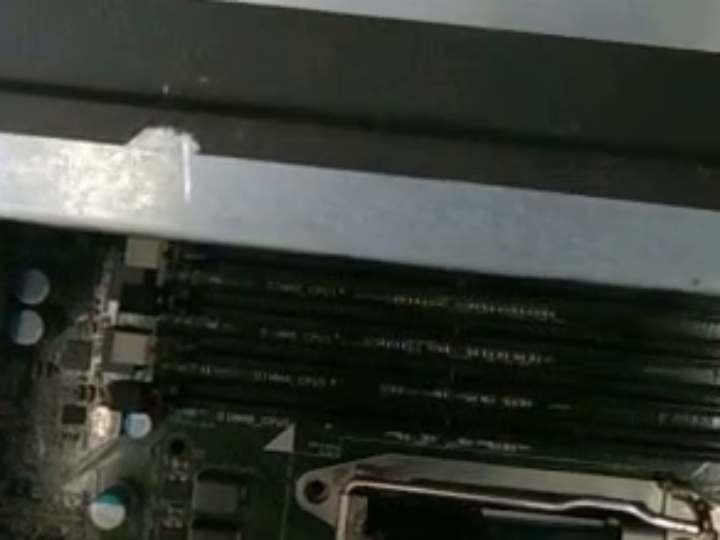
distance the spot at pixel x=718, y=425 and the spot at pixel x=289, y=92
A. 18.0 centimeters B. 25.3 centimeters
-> A
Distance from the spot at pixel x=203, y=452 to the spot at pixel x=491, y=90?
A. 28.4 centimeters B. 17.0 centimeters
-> B
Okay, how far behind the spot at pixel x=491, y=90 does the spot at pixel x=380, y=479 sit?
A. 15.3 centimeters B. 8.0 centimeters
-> A
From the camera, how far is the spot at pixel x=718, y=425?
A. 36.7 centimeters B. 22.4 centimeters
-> B
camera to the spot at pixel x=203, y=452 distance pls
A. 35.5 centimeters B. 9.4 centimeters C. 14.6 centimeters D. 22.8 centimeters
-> D
